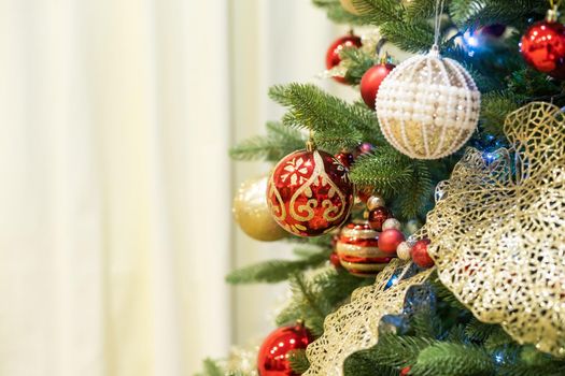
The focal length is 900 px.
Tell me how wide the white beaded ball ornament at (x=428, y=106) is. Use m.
About 0.091 meters, judging by the image.
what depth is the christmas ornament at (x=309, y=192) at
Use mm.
It's 855 millimeters away.
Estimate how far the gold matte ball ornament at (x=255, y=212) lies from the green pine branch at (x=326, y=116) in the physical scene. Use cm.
Roughly 18.4 centimeters in a straight line.
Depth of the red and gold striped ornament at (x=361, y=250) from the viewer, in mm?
902 millimeters.
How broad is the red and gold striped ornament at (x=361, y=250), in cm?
Looks like 5.7 centimeters.
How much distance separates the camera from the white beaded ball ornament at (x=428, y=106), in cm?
I'd say 77.4 centimeters.
